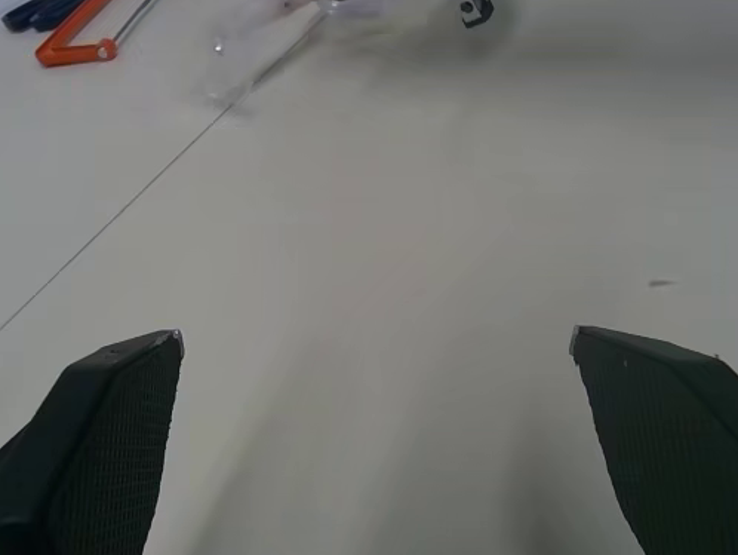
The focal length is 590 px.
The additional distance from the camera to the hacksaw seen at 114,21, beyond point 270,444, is 11.4 inches.
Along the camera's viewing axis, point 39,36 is 18.6 inches out.
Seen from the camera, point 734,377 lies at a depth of 3.0 inches.
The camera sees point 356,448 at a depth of 6.1 inches.
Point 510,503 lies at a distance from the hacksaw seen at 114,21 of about 18.3 inches.
